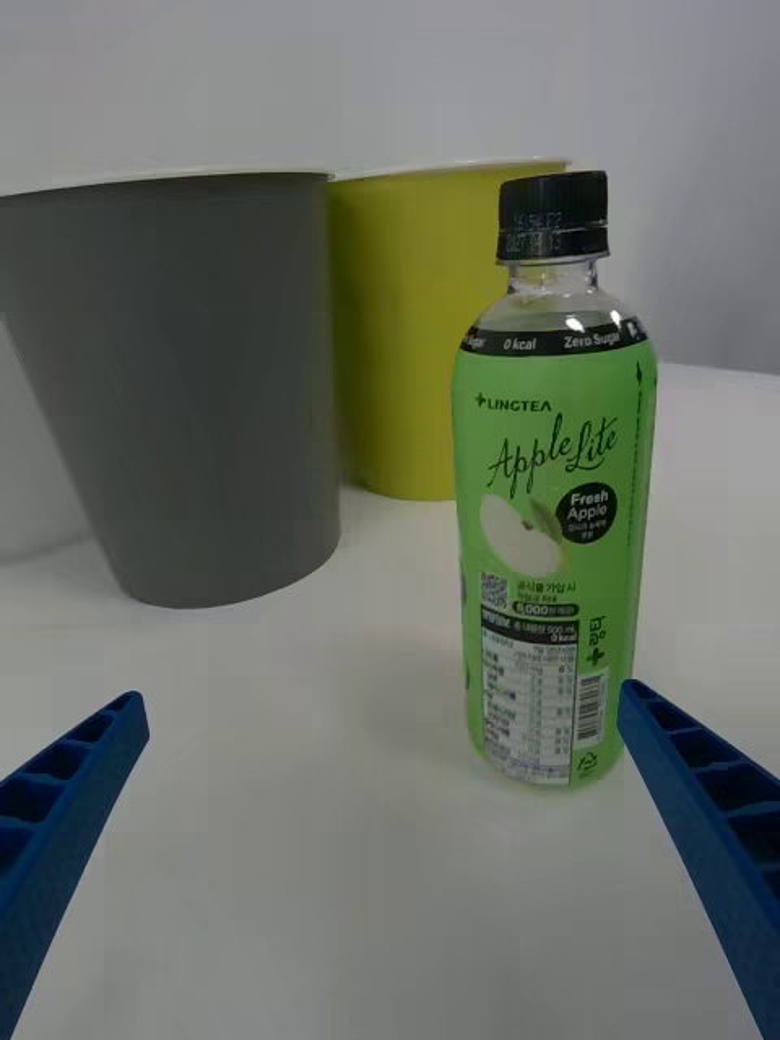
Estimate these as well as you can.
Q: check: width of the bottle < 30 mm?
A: Nope
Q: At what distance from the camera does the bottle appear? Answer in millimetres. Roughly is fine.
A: Around 183 mm
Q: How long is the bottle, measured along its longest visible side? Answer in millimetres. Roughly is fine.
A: Around 200 mm
